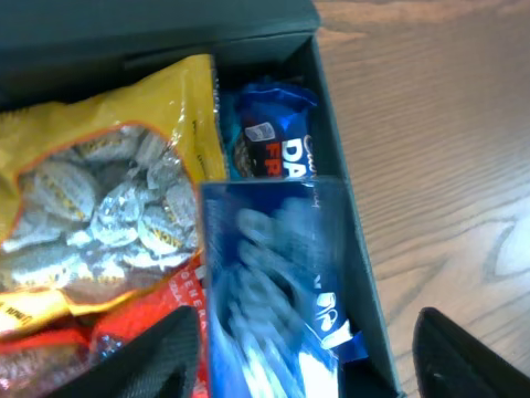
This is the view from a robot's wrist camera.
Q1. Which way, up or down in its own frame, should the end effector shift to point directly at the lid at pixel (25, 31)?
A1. up

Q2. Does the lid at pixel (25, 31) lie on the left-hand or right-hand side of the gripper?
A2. left

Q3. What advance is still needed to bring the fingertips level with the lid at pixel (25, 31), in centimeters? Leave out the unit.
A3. 5.7

